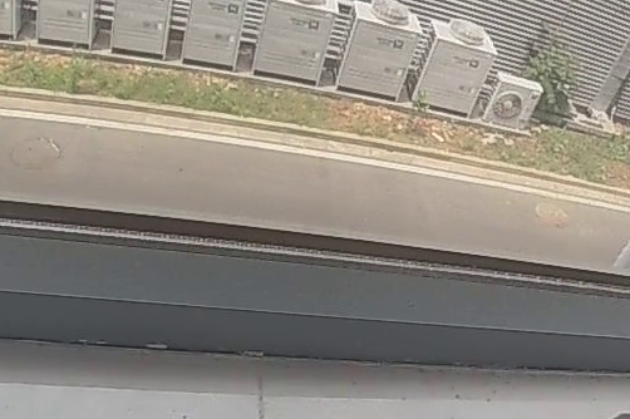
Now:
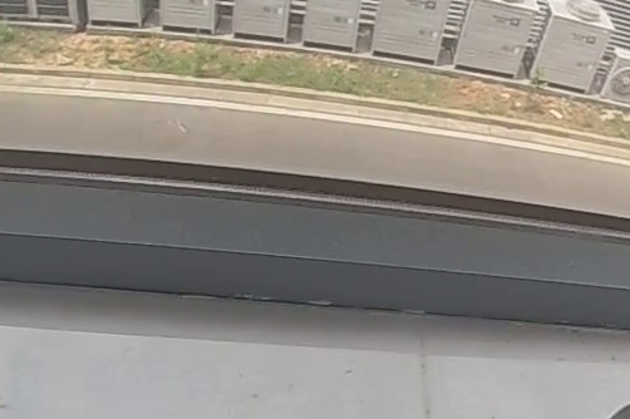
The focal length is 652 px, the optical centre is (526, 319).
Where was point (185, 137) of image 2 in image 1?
[52, 154]
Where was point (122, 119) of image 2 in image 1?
out of view
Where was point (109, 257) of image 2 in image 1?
out of view
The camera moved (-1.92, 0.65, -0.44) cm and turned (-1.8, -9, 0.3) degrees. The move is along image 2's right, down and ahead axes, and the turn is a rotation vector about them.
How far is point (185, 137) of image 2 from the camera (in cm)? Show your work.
Same point in image 1: (52, 154)
Lens distortion: too large to triangulate
Estimated depth ≈ 46.4 cm
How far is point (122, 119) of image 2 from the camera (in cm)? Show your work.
Same point in image 1: out of view, so can't triangulate
Estimated depth ≈ 44.1 cm
